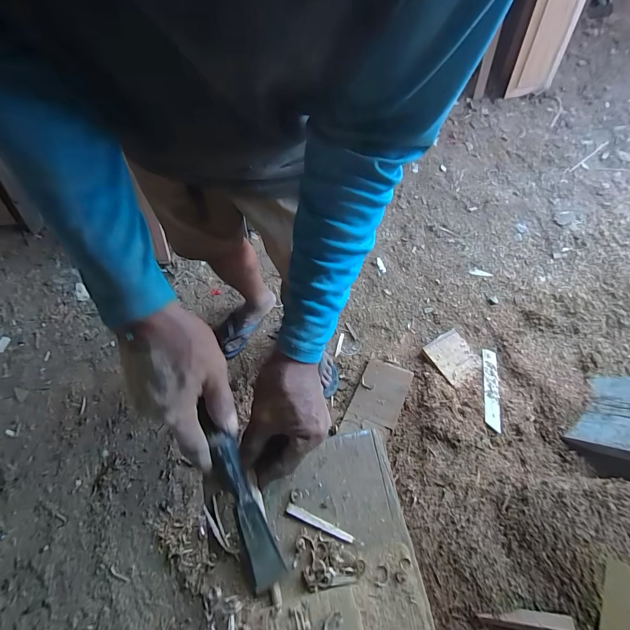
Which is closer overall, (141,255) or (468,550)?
(141,255)

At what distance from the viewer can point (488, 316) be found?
3.785ft

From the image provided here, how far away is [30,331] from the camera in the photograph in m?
1.110

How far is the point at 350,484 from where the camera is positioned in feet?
1.211

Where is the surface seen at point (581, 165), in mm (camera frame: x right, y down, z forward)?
(1168, -657, 1465)

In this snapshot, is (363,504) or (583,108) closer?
(363,504)

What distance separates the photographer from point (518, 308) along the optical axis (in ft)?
3.816

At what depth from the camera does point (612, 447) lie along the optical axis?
2.809 ft

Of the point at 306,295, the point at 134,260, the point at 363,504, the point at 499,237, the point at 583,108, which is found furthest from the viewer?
the point at 583,108

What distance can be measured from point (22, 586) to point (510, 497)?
1.204m

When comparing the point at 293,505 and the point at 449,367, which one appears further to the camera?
the point at 449,367

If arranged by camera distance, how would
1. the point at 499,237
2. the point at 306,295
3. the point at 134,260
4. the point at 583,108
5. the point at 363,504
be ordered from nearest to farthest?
the point at 134,260 < the point at 306,295 < the point at 363,504 < the point at 499,237 < the point at 583,108

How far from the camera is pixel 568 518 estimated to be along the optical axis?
2.291 ft

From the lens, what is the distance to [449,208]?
1.345m

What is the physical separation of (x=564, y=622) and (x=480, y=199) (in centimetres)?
130.1

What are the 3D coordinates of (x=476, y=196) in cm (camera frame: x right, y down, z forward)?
(66.2, -48.7, 137.1)

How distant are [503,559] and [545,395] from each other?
496mm

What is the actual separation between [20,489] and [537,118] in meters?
2.386

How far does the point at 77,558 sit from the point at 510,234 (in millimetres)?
1736

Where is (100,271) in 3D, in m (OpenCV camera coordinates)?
(-0.164, -0.033, 0.256)

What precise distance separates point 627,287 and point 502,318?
488 millimetres

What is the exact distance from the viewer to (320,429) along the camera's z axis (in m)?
0.326

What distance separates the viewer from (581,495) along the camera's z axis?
726 millimetres
